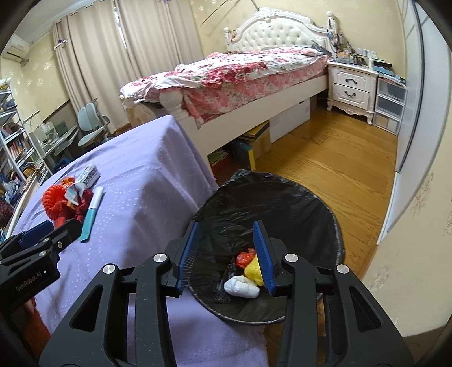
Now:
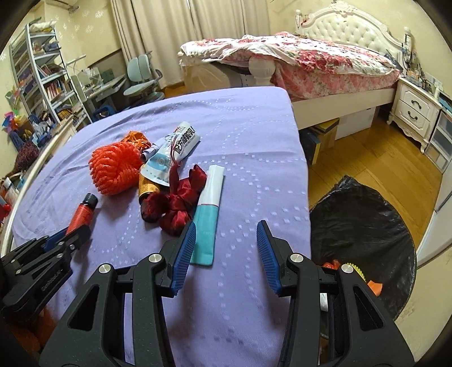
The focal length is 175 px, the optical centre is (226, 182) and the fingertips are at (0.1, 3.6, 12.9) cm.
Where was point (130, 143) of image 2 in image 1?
[62, 185]
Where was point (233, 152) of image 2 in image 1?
[114, 176]
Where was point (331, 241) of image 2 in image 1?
[240, 232]
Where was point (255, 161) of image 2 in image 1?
[122, 178]
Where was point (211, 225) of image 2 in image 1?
[90, 220]
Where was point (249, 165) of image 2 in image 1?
[118, 182]
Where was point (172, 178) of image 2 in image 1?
[79, 199]
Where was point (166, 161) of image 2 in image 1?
[79, 190]
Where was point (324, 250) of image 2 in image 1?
[233, 241]
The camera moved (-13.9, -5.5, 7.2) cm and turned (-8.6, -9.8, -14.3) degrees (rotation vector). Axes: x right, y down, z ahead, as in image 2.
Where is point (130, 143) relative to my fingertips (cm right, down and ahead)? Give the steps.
In image 1: (62, 185)
Lens distortion: too large to triangulate
Estimated depth ≈ 17.5 cm
Right of the camera ≈ -11.1 cm
Down from the camera ≈ -4.4 cm
Offset = (right, down, depth) − fingertips = (-11.1, -4.4, 17.5) − (0.1, 3.6, 12.9) = (-11.2, -8.0, 4.6) cm
Would the fingertips close on that exact spot? no
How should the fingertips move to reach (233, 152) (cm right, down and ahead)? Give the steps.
In image 1: (114, 176)
Lens distortion: too large to triangulate
Estimated depth ≈ 19.6 cm
Right of the camera = (x − centre x) × depth ÷ focal length = (233 − 226) × 19.6 ÷ 175 = 0.8 cm
Down from the camera = (y − centre y) × depth ÷ focal length = (152 − 182) × 19.6 ÷ 175 = -3.4 cm
Offset = (right, down, depth) − fingertips = (0.8, -3.4, 19.6) − (0.1, 3.6, 12.9) = (0.7, -7.0, 6.7) cm
Would the fingertips close on that exact spot? no
